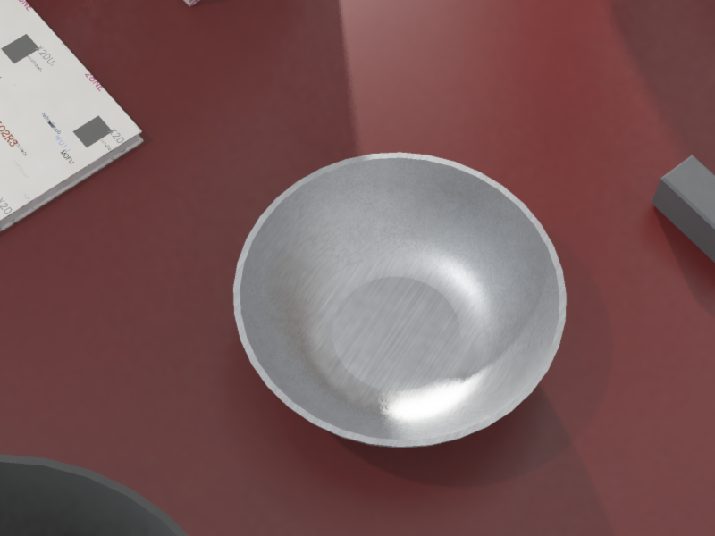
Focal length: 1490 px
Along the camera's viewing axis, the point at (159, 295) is 72.0 cm out.
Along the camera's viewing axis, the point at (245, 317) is 66.9 cm out.
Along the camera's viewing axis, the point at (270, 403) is 69.3 cm out.
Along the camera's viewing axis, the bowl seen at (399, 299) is 71.6 cm out.
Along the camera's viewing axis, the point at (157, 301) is 71.8 cm out.
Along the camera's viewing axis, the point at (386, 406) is 68.8 cm out.
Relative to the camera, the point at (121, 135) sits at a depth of 75.3 cm.
